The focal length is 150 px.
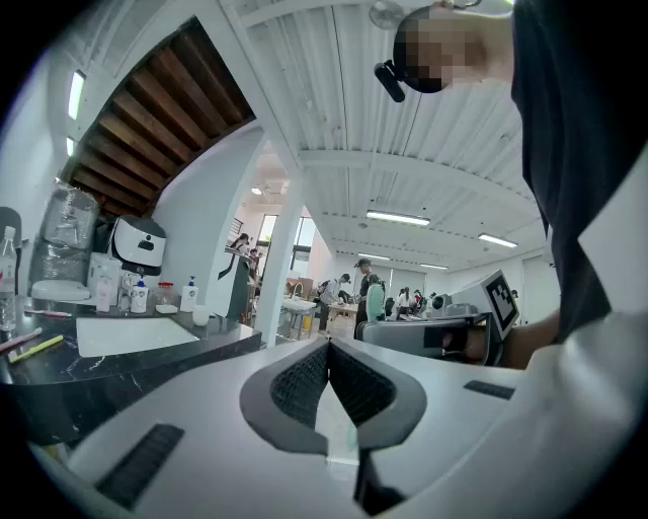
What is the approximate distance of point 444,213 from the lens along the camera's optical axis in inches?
99.64

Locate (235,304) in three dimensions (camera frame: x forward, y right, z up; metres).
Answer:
(1.673, -1.097, -0.552)

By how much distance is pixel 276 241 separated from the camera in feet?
6.61

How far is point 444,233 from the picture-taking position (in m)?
3.17

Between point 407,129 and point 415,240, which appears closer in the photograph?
point 407,129

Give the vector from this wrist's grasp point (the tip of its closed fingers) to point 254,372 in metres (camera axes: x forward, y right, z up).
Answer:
(-0.047, -0.044, -0.004)

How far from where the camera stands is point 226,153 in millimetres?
1403

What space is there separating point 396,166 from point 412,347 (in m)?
2.15

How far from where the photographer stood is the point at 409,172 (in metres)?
1.65

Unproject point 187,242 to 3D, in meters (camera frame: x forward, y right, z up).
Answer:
(1.206, -1.356, 0.166)

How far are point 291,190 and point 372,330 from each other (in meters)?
2.38

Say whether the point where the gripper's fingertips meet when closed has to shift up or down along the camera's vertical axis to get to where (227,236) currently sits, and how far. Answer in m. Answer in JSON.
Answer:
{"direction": "up", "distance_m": 0.260}

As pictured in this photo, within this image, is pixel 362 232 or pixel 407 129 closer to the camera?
pixel 407 129

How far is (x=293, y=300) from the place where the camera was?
9.061 ft

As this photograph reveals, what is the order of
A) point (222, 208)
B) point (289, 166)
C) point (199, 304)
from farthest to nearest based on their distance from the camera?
1. point (289, 166)
2. point (222, 208)
3. point (199, 304)

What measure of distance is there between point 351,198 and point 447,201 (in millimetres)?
1772

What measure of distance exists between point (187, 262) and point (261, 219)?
3.15 metres

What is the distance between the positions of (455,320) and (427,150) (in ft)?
7.27

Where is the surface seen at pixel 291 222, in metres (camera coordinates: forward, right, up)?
(2.050, -0.471, 0.513)

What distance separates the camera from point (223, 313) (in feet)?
4.85

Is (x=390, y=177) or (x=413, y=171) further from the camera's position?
(x=390, y=177)

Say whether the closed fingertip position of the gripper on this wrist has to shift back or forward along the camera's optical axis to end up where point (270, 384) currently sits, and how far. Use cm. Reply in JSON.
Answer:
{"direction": "back", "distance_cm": 5.2}

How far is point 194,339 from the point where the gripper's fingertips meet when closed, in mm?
663

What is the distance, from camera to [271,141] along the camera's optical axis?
148.4 centimetres

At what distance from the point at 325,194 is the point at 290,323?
268.2 centimetres

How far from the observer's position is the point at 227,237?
1.24m

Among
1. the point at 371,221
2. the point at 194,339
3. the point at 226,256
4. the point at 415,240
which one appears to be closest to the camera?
the point at 194,339
